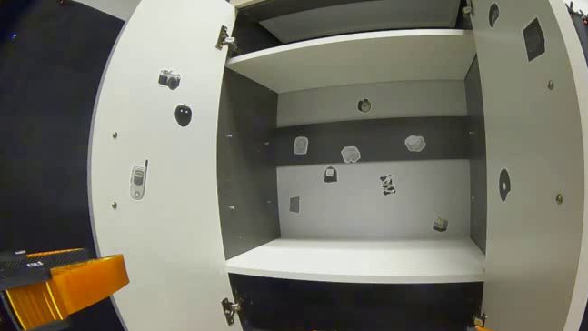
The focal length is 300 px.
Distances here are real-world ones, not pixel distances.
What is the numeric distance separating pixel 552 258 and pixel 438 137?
1.727 ft

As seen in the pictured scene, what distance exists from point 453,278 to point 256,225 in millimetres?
456

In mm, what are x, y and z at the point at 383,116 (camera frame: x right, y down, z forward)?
(212, -140, 684)

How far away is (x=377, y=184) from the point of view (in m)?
0.679

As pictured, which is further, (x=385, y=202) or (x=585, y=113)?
(x=385, y=202)

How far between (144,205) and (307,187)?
464mm

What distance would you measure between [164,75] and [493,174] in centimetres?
50.3

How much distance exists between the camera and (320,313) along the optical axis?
2.020 ft

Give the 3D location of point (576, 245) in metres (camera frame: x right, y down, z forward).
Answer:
(0.174, 0.054, 0.111)

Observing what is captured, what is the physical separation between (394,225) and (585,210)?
569 mm

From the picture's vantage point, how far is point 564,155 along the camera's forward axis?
5.28 inches

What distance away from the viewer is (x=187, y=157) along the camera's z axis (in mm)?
461

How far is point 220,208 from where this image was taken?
0.542m

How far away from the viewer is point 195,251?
0.453 metres

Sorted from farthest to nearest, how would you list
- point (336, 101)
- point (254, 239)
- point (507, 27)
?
point (336, 101) → point (254, 239) → point (507, 27)

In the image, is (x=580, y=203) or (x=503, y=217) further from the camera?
(x=503, y=217)

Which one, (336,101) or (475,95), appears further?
(336,101)

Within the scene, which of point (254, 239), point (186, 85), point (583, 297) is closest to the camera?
point (583, 297)

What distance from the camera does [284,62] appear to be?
564 mm

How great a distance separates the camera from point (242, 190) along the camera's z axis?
0.625 m

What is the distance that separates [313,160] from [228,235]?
31.7cm

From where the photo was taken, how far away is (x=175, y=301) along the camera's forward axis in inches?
14.99

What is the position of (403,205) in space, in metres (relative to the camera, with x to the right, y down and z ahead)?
(0.258, 0.108, 0.648)
